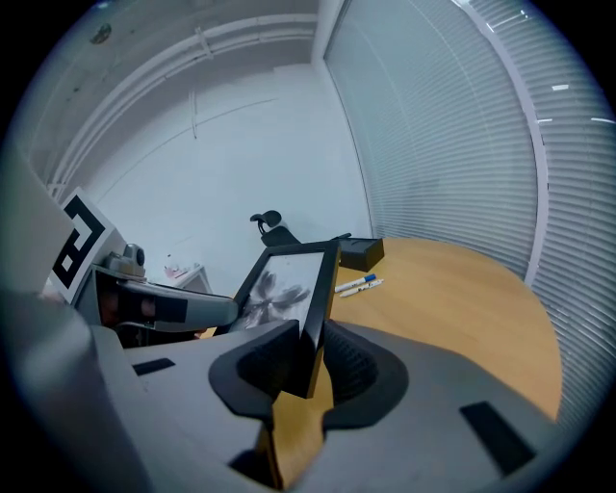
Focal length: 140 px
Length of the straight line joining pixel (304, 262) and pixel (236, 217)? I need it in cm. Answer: Somewhere around 145.5 cm.
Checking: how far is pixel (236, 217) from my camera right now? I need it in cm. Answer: Depth: 136.9 cm.
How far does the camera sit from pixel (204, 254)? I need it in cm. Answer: 142.5 cm.
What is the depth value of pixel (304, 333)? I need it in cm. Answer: Approximately 10.5 cm.
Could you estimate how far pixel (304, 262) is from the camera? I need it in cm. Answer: The camera is 15.3 cm from pixel (304, 262).
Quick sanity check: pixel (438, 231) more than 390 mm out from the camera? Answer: Yes.
